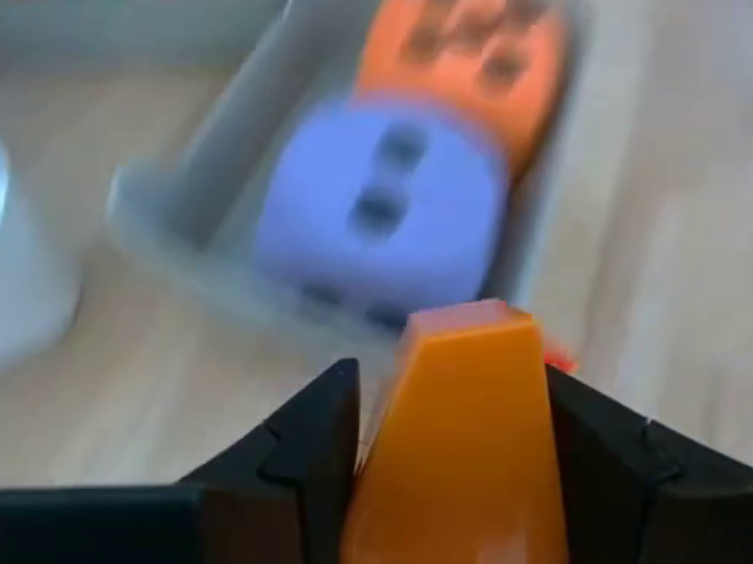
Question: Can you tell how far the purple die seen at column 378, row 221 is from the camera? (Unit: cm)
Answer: 16.8

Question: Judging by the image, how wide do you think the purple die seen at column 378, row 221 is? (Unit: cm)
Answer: 8.0

